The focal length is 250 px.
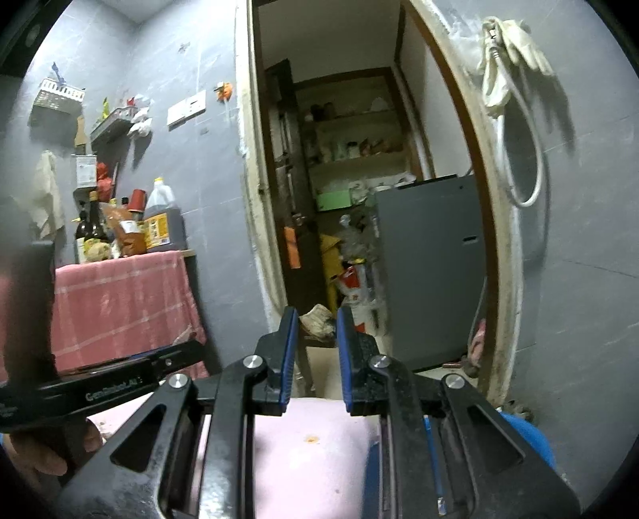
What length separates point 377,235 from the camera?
104.9 cm

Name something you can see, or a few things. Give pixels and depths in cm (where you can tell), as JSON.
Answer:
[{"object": "smaller brownish scrap", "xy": [318, 317]}, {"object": "blue basin", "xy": [527, 435]}, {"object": "doorway", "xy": [359, 159], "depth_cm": 182.7}]

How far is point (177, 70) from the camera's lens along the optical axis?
0.672m

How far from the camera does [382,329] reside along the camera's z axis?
1.298 m

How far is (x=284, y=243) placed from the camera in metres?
0.775

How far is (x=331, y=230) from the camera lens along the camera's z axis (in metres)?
1.681

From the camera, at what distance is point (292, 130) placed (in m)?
1.438

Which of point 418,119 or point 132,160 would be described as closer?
point 132,160

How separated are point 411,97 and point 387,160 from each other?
0.571 meters

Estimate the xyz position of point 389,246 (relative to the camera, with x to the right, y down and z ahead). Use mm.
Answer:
(297, -28, 952)

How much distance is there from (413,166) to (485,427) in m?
1.921

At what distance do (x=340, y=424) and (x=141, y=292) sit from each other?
502 mm

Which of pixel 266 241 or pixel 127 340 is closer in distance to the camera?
pixel 127 340

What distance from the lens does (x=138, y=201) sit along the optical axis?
2.284 ft

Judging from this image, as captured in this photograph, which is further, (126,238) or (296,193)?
(296,193)

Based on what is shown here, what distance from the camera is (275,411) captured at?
65mm

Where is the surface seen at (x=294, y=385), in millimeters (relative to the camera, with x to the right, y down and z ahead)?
(-64, 424, 709)

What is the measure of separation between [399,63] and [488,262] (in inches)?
69.71
